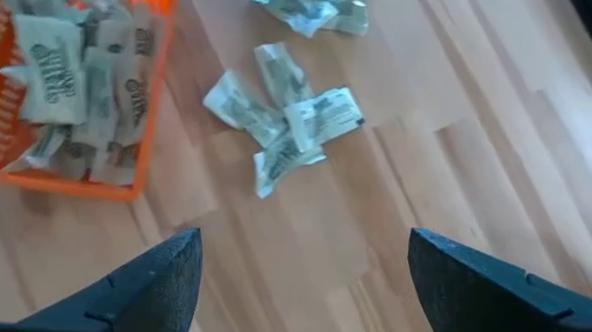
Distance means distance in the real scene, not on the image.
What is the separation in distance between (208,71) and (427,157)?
182 mm

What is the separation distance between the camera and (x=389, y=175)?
0.294 meters

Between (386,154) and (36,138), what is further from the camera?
(386,154)

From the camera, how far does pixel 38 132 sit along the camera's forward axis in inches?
9.43

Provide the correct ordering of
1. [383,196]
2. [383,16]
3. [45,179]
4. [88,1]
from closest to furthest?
[45,179] → [88,1] → [383,196] → [383,16]

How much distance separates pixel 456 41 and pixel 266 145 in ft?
0.620

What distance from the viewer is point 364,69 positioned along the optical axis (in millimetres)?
307

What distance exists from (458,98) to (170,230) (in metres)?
0.250

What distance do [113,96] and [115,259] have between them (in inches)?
4.24

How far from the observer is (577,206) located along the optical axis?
12.68 inches

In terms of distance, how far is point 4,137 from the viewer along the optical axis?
0.236 m

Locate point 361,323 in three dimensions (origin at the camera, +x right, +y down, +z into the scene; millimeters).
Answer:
(47, 113, 270)

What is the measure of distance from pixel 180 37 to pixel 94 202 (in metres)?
0.136

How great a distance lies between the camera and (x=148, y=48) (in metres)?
0.252

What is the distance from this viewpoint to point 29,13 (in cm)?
21.8

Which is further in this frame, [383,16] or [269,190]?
[383,16]

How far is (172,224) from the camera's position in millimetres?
257

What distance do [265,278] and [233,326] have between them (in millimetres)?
39

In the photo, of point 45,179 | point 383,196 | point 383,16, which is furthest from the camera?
point 383,16

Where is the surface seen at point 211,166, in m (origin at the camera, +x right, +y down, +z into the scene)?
(-0.061, 0.001, 0.269)

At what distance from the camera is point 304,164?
0.914 feet

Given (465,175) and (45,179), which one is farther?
(465,175)

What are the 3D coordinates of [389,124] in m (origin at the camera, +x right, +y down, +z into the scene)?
(0.073, -0.032, 0.302)
